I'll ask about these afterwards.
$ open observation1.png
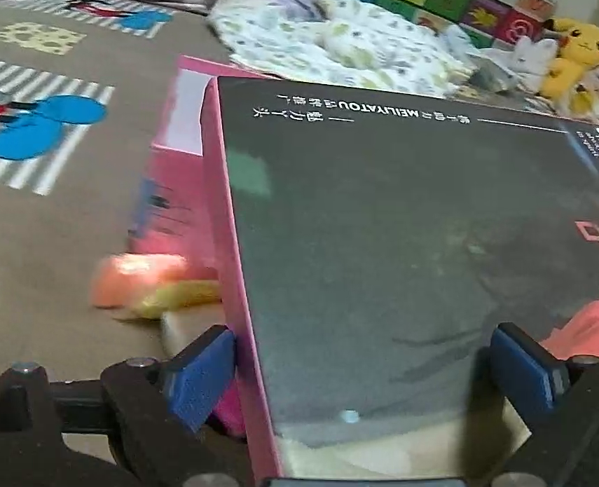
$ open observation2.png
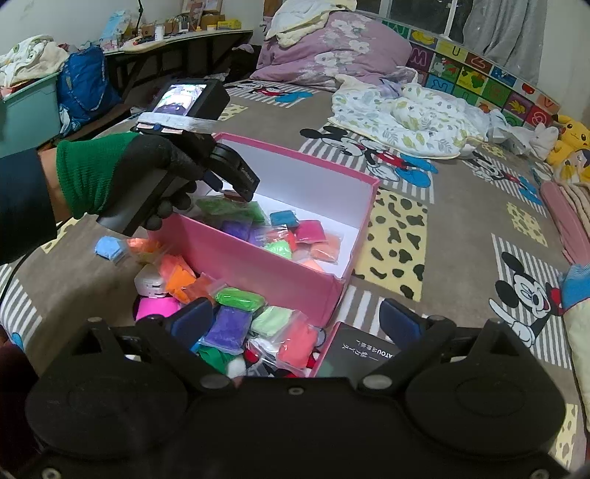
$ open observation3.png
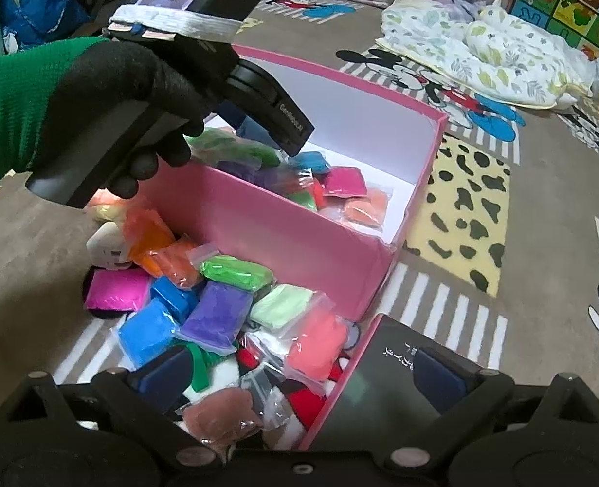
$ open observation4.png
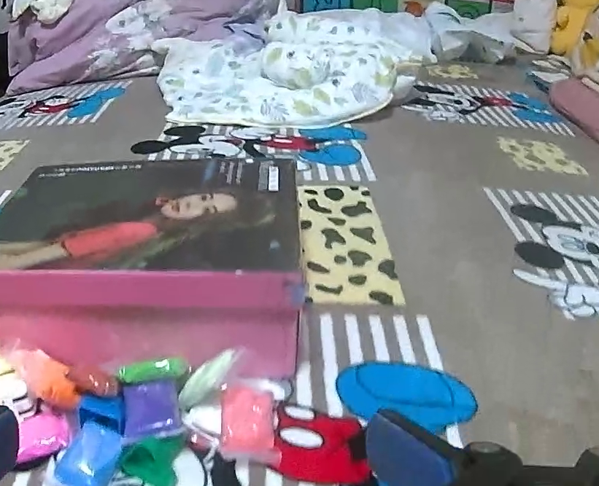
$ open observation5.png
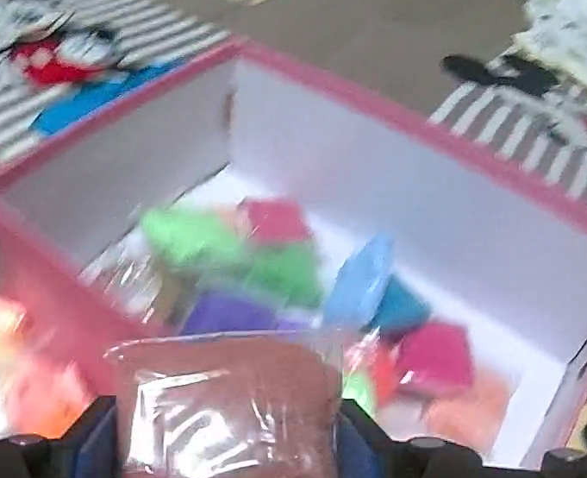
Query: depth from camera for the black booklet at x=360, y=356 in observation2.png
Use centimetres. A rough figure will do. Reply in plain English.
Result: The camera is separated from the black booklet at x=360, y=356 in observation2.png by 28 cm.
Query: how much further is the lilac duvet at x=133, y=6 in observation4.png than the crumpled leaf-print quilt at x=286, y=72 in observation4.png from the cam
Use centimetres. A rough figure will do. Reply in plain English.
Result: Seen from the camera, the lilac duvet at x=133, y=6 in observation4.png lies further off than the crumpled leaf-print quilt at x=286, y=72 in observation4.png by about 19 cm.
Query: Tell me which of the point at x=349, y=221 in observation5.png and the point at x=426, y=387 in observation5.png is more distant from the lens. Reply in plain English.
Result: Measured from the camera, the farther of the point at x=349, y=221 in observation5.png and the point at x=426, y=387 in observation5.png is the point at x=349, y=221 in observation5.png.
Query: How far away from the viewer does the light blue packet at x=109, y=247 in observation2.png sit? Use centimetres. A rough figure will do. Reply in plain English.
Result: The distance between the camera and the light blue packet at x=109, y=247 in observation2.png comes out to 34 cm.
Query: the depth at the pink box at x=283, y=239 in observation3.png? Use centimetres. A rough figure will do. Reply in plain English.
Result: Looking through the camera, the pink box at x=283, y=239 in observation3.png is about 26 cm away.
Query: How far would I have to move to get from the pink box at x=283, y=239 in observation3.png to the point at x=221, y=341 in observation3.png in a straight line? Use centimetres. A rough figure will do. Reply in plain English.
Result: The distance separating the pink box at x=283, y=239 in observation3.png and the point at x=221, y=341 in observation3.png is roughly 9 cm.
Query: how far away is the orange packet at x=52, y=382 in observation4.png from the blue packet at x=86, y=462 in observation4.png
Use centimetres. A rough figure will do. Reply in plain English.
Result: The direct distance between the blue packet at x=86, y=462 in observation4.png and the orange packet at x=52, y=382 in observation4.png works out to 7 cm.
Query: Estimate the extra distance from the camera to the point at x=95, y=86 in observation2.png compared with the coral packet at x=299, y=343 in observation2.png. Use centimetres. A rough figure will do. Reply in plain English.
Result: The depth of the point at x=95, y=86 in observation2.png exceeds that of the coral packet at x=299, y=343 in observation2.png by 57 cm.
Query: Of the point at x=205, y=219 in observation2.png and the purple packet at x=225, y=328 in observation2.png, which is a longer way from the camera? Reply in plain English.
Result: Between the point at x=205, y=219 in observation2.png and the purple packet at x=225, y=328 in observation2.png, the greater distance from the camera belongs to the point at x=205, y=219 in observation2.png.
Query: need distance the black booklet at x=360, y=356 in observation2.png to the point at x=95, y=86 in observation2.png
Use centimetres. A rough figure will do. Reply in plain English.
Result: The vector from the black booklet at x=360, y=356 in observation2.png to the point at x=95, y=86 in observation2.png has a length of 141 cm.
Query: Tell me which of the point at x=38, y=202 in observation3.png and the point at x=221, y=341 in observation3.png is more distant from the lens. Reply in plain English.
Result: Comparing how far the point at x=38, y=202 in observation3.png and the point at x=221, y=341 in observation3.png are from the camera, the farther is the point at x=38, y=202 in observation3.png.
